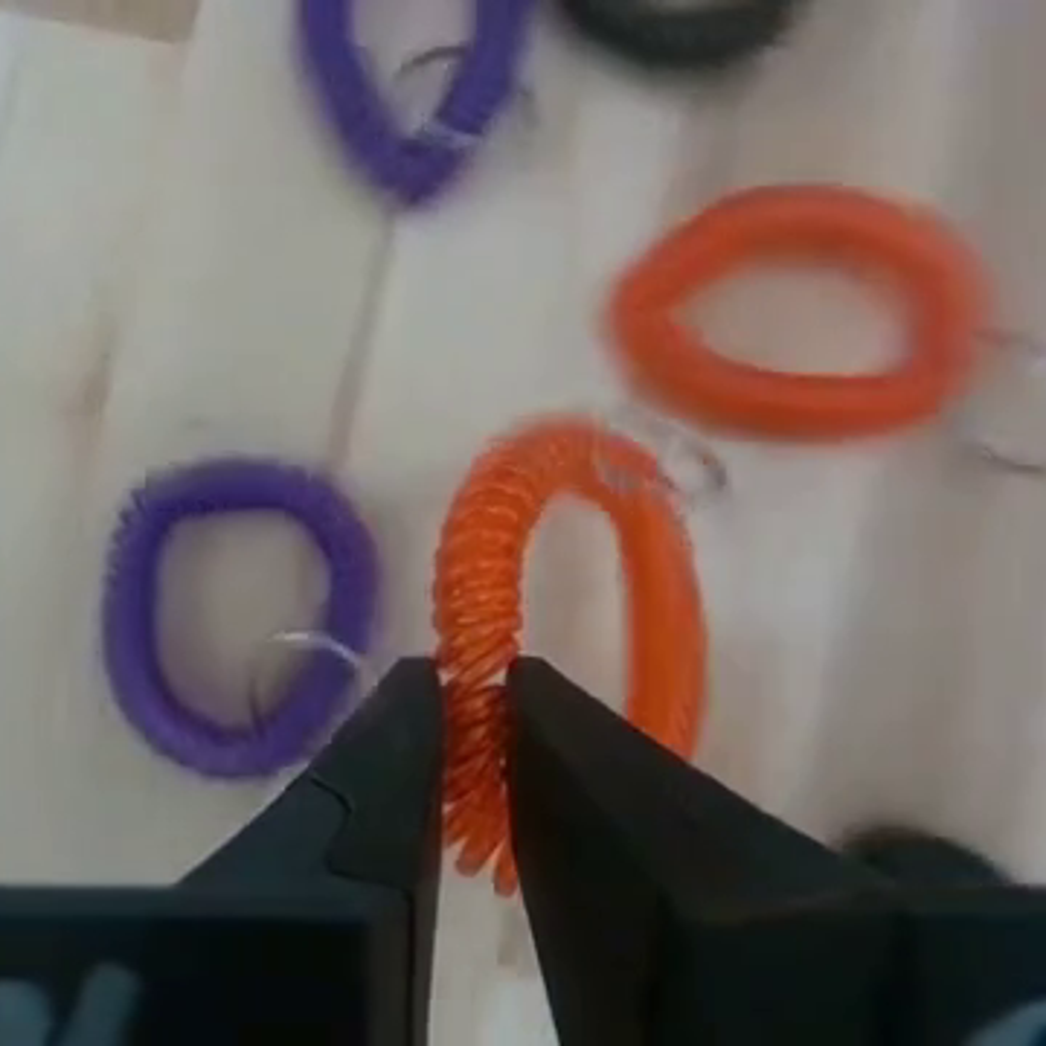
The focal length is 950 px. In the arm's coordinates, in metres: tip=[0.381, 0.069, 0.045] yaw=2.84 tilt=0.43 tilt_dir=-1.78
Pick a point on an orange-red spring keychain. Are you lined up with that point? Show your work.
Orange-red spring keychain: pixel (568, 623)
Spot straight below the gripper: (459, 657)
Offset right in the image ≈ 0.019 m
Offset up in the image ≈ 0.006 m
Image right, in the arm's axes = (cos(yaw), sin(yaw)) = (cos(2.84), sin(2.84)) = (-0.955, 0.297)
Image up, in the arm's axes = (-sin(yaw), cos(yaw)) = (-0.297, -0.955)
Move = offset right × image right + offset up × image up = 0.019 × (-0.955, 0.297) + 0.006 × (-0.297, -0.955) = (-0.020, 0.000) m
Target = tip + move = (0.381, 0.069) + (-0.020, 0.000) = (0.361, 0.069) m
Distance to move = √((-0.020)² + 0.000²) = 0.02000 m
Lined up (within 0.02 m)? 0.02000 ≥ 0.02, so no
